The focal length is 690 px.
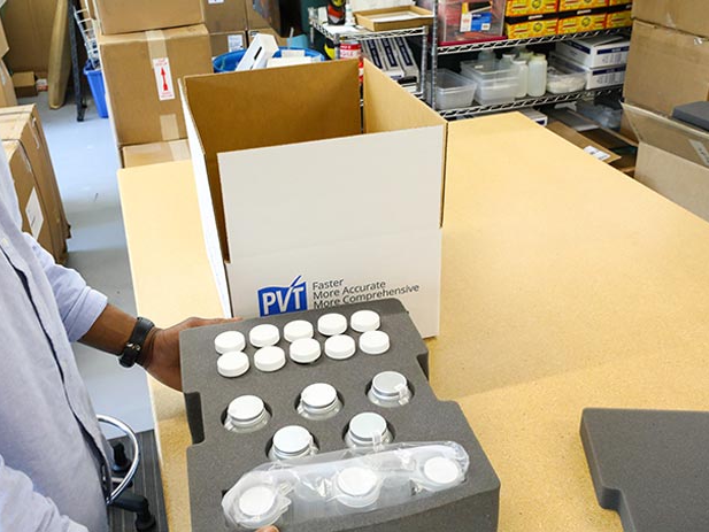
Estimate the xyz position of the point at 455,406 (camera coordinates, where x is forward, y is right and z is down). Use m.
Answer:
(0.72, 0.10, 0.14)

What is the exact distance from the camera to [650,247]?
1233mm

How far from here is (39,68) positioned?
5.22m

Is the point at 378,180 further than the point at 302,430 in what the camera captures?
Yes

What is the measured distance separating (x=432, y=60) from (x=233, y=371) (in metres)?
2.47

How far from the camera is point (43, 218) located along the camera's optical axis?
252 centimetres

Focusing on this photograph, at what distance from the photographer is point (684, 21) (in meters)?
2.71

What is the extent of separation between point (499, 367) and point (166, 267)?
61cm

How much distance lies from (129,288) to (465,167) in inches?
62.9

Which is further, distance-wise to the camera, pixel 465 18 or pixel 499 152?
pixel 465 18

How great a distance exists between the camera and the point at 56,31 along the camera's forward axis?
189 inches

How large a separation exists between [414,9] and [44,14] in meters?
3.40

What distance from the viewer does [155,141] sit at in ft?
8.07

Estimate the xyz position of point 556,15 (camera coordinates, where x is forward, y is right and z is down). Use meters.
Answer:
(3.06, 0.89, -1.10)

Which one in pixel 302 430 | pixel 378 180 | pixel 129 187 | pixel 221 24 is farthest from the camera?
pixel 221 24

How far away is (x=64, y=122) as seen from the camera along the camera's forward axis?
15.2 ft

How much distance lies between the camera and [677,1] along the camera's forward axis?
108 inches

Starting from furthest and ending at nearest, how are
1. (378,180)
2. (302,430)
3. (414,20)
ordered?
1. (414,20)
2. (378,180)
3. (302,430)

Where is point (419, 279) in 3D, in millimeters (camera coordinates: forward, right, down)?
(964, 91, 19)

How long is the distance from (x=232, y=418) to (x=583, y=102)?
3.35 m

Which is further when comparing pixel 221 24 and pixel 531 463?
pixel 221 24

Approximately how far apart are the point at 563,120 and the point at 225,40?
207 centimetres

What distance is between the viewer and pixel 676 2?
2737mm
